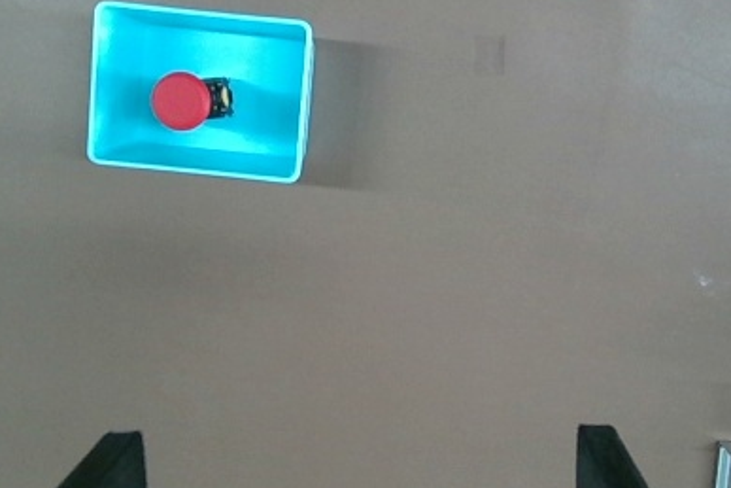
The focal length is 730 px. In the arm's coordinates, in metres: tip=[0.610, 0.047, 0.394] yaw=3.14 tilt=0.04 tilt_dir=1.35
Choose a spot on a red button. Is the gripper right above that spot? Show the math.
Red button: at (182, 99)
Spot straight below the gripper: (403, 185)
Error right in the image ≈ -0.143 m
Error up in the image ≈ 0.071 m
Image right, in the arm's axes = (cos(yaw), sin(yaw)) = (cos(3.14), sin(3.14)) = (-1.000, 0.002)
Image up, in the arm's axes = (-sin(yaw), cos(yaw)) = (-0.002, -1.000)
Move = error right * image right + error up * image up = -0.143 * (-1.000, 0.002) + 0.071 * (-0.002, -1.000) = (0.143, -0.071) m
New position = tip + move = (0.610, 0.047) + (0.143, -0.071) = (0.753, -0.024) m
Distance to move = sqrt(0.143^2 + (-0.071)^2) = 0.160 m
Lined up (within 0.02 m)? 0.160 >= 0.02, so no
